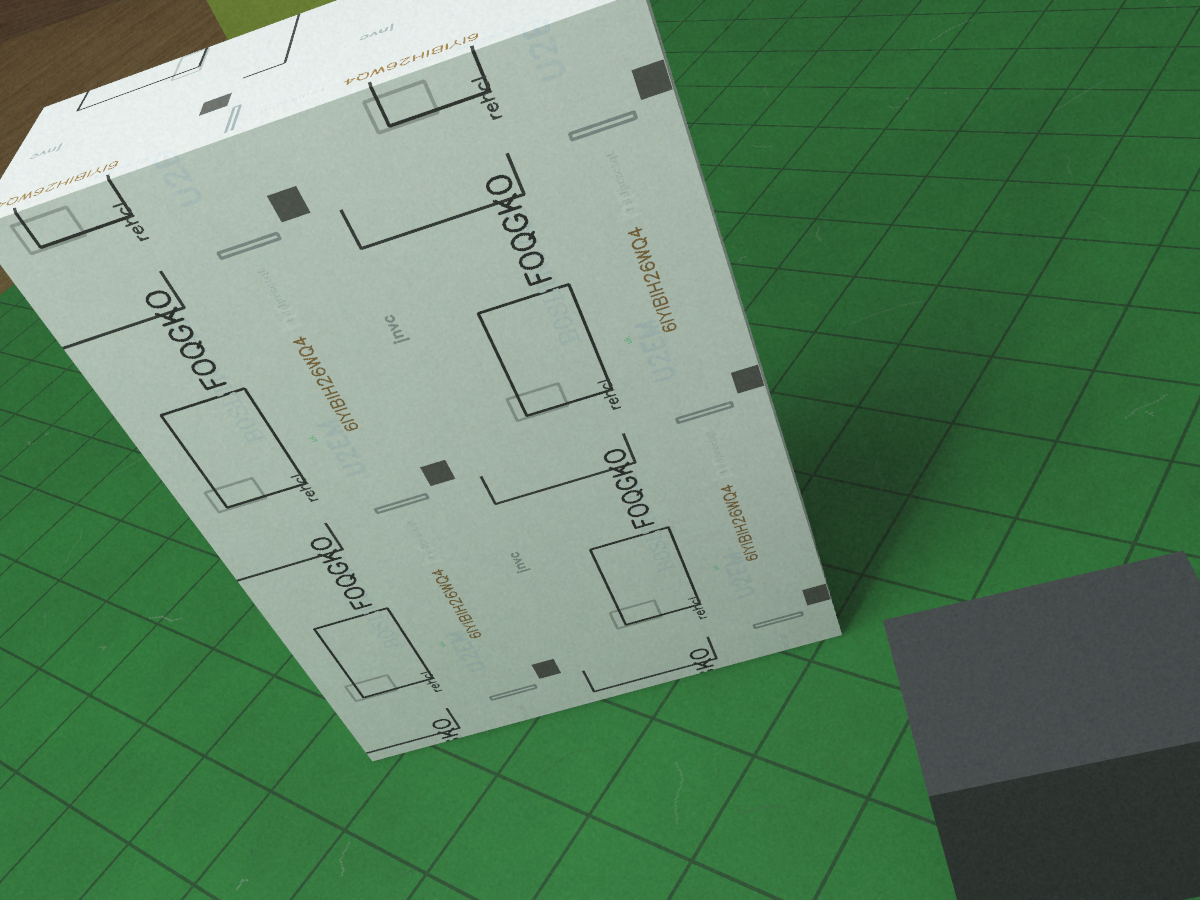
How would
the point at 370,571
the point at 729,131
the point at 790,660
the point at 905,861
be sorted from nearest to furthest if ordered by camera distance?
the point at 905,861 → the point at 370,571 → the point at 790,660 → the point at 729,131

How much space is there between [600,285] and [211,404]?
0.331ft

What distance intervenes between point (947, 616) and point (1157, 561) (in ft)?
0.161

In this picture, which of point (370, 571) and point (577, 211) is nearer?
point (577, 211)

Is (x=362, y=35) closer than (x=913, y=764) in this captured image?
Yes

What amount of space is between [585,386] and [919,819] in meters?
0.144

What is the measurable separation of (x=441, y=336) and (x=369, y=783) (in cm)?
16.8

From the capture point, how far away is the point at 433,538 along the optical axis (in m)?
0.350

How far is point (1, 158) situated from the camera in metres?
3.123

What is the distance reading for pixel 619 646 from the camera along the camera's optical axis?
38.3 cm

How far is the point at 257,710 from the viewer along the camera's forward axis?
0.445 metres

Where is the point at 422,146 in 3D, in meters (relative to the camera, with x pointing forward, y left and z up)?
(0.276, 0.038, 0.065)

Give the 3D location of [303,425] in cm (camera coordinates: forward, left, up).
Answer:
(32.2, 7.5, 0.6)

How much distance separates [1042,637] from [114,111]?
0.249 meters

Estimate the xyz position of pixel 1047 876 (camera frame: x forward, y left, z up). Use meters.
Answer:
(0.292, -0.102, -0.097)

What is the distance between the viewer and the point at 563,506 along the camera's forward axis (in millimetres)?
346

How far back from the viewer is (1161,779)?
268 millimetres

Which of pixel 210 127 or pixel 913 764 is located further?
pixel 913 764

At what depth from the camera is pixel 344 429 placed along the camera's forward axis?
0.323 metres

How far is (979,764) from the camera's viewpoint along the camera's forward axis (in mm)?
271

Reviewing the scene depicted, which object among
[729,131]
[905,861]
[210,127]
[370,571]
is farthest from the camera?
[729,131]

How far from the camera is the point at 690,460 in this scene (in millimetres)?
338

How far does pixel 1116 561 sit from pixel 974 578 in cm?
4.1
